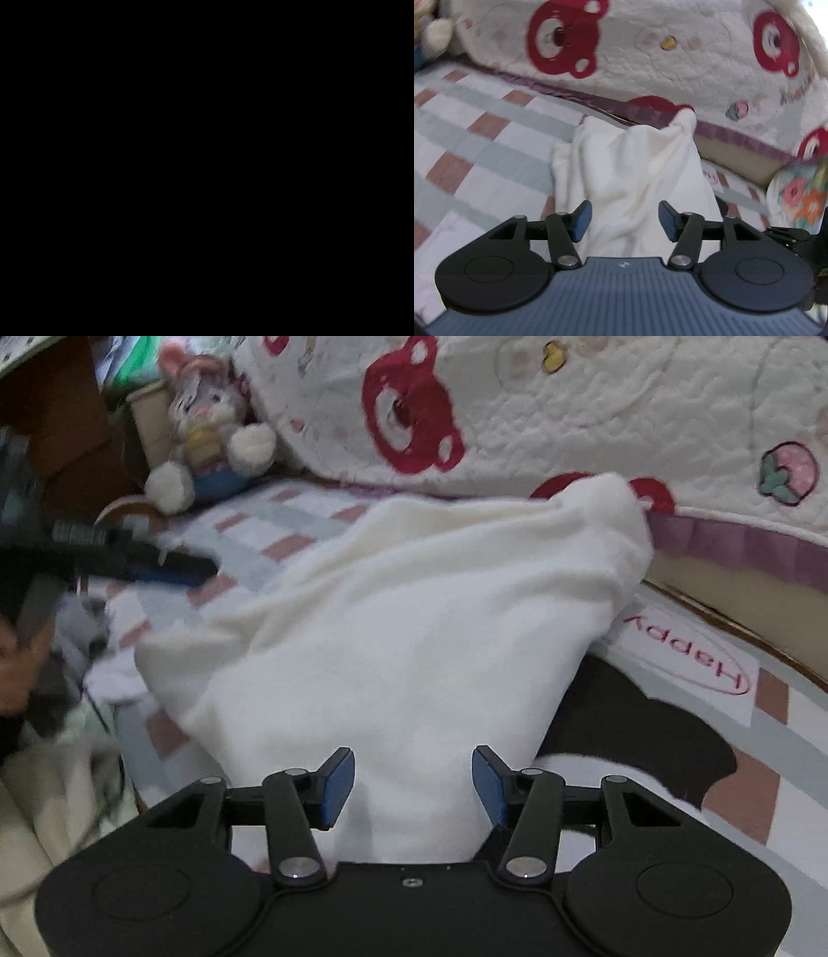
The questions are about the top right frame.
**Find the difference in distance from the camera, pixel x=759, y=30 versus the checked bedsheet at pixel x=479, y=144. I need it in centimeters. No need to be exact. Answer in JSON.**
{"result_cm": 8}

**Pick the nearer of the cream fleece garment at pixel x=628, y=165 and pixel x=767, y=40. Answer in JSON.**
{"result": "cream fleece garment at pixel x=628, y=165"}

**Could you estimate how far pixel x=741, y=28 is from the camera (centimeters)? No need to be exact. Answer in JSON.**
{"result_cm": 35}

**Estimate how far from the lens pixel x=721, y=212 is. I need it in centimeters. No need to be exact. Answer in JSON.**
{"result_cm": 42}

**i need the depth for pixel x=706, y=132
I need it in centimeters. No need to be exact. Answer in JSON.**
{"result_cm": 54}

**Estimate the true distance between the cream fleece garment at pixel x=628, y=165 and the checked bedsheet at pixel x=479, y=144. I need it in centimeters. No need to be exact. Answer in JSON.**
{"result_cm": 26}

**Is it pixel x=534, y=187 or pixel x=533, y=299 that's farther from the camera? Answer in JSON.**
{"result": "pixel x=534, y=187"}

